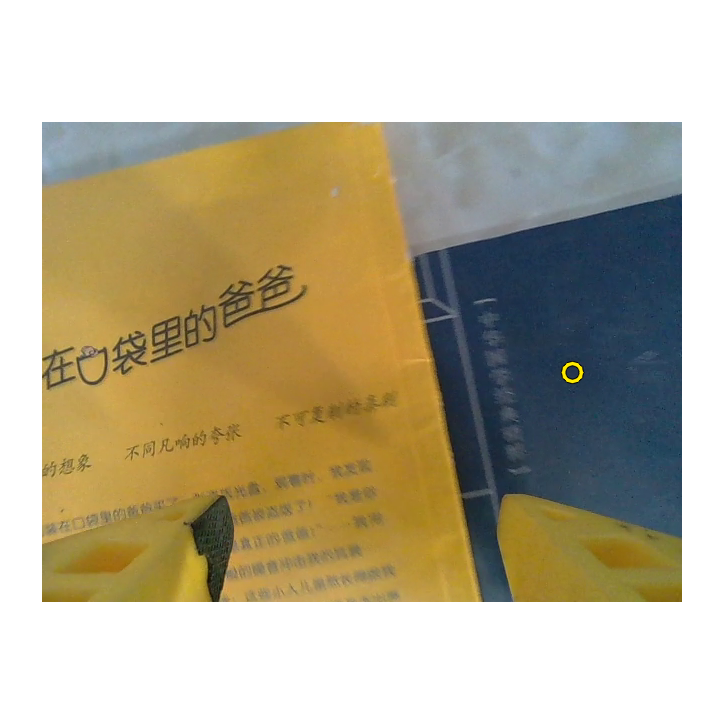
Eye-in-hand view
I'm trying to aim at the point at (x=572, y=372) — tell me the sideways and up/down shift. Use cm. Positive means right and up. [5.7, 2.4]
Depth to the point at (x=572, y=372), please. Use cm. 10.7
